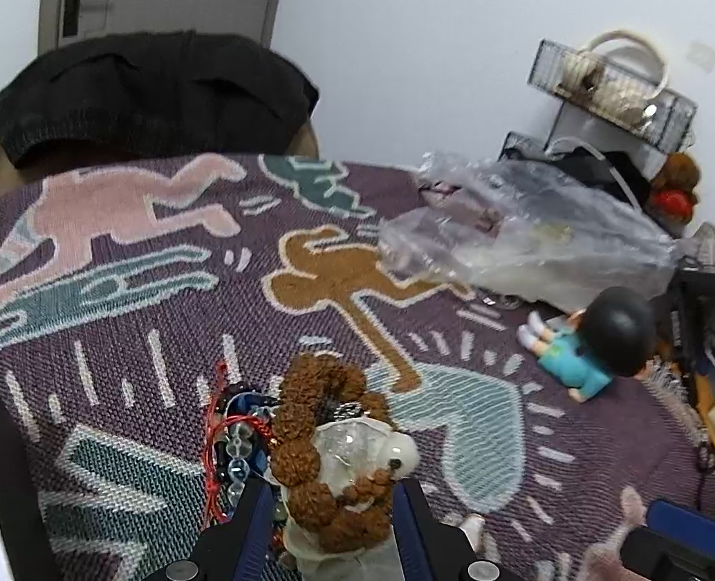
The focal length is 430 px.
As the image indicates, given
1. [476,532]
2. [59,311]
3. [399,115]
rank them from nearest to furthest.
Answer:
[476,532], [59,311], [399,115]

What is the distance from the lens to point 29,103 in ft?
1.309

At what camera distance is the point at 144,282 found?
0.275m

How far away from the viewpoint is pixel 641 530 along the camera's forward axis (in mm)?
121

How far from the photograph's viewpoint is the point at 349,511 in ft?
0.501

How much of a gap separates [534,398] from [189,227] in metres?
0.309

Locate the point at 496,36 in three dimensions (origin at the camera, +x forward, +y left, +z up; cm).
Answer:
(80.8, -31.3, 59.2)

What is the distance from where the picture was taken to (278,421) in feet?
0.536

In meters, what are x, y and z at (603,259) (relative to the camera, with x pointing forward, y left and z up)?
(0.304, -0.197, 0.034)

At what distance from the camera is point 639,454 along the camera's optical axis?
24.8cm

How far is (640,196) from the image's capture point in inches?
22.29

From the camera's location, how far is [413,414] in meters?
0.234

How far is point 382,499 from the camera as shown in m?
0.159

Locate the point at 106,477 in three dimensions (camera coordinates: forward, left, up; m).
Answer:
(0.157, 0.116, -0.081)

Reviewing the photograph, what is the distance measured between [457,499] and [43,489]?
0.677 ft

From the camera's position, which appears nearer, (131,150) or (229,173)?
(229,173)

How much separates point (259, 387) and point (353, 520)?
0.098 meters

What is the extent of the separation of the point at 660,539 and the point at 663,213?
622 millimetres

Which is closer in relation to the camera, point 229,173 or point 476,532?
point 476,532

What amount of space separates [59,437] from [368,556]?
0.162 meters

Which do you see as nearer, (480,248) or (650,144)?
(480,248)

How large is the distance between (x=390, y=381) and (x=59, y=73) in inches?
23.35

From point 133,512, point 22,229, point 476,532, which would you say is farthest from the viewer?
point 22,229
